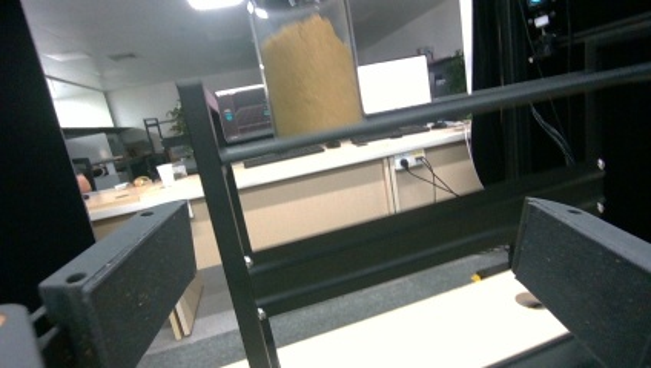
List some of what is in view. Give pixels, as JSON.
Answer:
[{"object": "tan jar", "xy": [310, 72]}]

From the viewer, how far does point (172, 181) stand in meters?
1.764

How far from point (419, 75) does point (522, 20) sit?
0.906m

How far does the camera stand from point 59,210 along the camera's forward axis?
1.105 meters

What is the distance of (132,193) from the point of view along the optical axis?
168.0cm

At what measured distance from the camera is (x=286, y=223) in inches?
60.79

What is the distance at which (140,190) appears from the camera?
5.602ft

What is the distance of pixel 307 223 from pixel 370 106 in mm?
993

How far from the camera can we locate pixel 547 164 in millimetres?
1352

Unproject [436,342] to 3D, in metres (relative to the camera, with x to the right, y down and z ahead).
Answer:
(0.141, 0.199, 0.418)

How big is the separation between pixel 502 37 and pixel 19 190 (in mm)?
1729

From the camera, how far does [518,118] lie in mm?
1321

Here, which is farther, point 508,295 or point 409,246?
point 508,295

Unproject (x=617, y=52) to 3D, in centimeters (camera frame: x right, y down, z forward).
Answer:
(97.6, -44.0, 110.5)

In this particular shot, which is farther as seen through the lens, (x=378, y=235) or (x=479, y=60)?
(x=479, y=60)

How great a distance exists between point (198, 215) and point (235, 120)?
29.18 inches

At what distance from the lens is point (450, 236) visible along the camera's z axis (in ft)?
0.944

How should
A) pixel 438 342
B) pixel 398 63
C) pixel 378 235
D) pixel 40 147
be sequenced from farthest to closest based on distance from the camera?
pixel 398 63 → pixel 40 147 → pixel 438 342 → pixel 378 235
